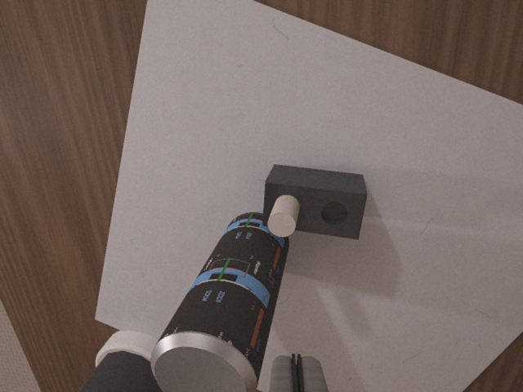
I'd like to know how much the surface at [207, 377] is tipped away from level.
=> Approx. 0 degrees
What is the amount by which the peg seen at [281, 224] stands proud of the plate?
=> Approx. 2.6 centimetres
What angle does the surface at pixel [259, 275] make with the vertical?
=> Approx. 0 degrees
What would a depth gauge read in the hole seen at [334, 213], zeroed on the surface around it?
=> Approx. 0.6 centimetres
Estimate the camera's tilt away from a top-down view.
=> Approx. 26 degrees
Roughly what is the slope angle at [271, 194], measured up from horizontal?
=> Approx. 0 degrees
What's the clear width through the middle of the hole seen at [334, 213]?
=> Approx. 1.6 centimetres
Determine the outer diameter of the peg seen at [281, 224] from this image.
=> Approx. 1.6 centimetres
